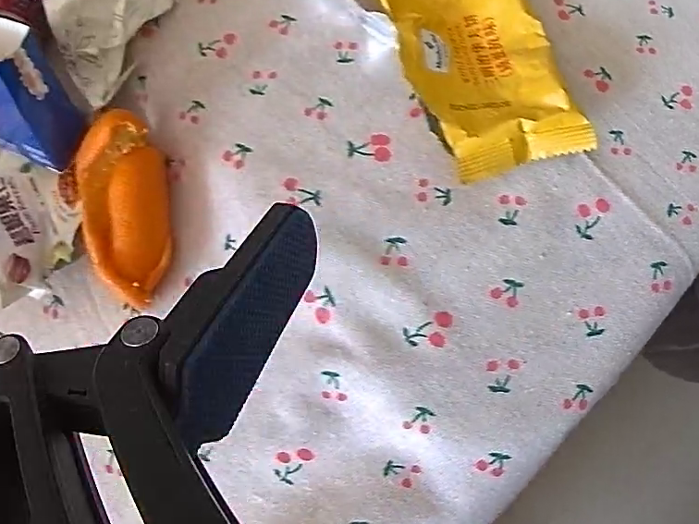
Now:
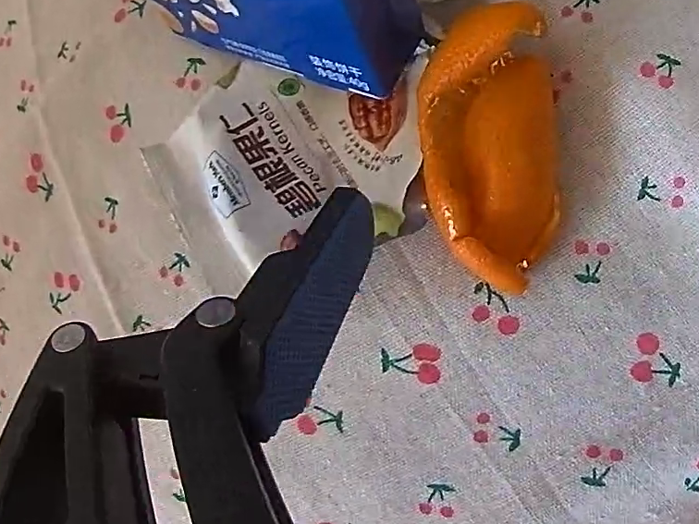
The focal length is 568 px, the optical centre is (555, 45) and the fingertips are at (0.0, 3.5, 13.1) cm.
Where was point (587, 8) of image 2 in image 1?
[195, 113]
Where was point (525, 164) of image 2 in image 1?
[137, 220]
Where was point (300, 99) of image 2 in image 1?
[32, 176]
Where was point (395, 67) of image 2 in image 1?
[70, 155]
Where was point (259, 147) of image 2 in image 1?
[6, 205]
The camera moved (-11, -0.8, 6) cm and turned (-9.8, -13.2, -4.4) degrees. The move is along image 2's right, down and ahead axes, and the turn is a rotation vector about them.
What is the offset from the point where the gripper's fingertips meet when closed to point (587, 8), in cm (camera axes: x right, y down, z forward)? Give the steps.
Same point in image 1: (195, 113)
Lens distortion: too large to triangulate
Depth by eye ≈ 17.2 cm
Right of the camera = (x − centre x) × depth ÷ focal length = (587 − 555) × 17.2 ÷ 568 = 1.0 cm
Down from the camera = (y − centre y) × depth ÷ focal length = (8 − 45) × 17.2 ÷ 568 = -1.1 cm
From the fingertips = (right, down, depth) − fingertips = (1.0, -1.1, 17.2) − (0.0, 3.5, 13.1) = (1.0, -4.6, 4.1) cm
Would the fingertips close on that exact spot? no
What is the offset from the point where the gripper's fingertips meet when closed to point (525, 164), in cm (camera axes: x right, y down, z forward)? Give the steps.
Same point in image 1: (137, 220)
Lens distortion: too large to triangulate
Depth by eye ≈ 14.1 cm
Right of the camera = (x − centre x) × depth ÷ focal length = (525 − 555) × 14.1 ÷ 568 = -0.7 cm
Down from the camera = (y − centre y) × depth ÷ focal length = (164 − 45) × 14.1 ÷ 568 = 3.0 cm
From the fingertips = (right, down, depth) − fingertips = (-0.7, 3.0, 14.1) − (0.0, 3.5, 13.1) = (-0.7, -0.5, 1.0) cm
Would the fingertips close on that exact spot? maybe
